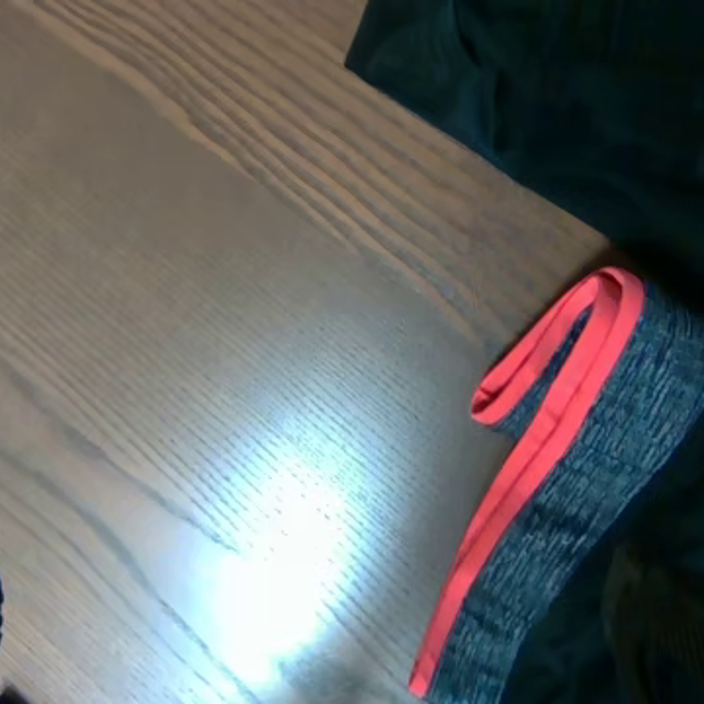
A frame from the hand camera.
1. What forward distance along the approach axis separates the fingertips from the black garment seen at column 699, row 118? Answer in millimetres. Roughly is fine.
164
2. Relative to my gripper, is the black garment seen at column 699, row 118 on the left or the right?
right
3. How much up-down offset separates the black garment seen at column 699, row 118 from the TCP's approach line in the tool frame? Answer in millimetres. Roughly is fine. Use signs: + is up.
49
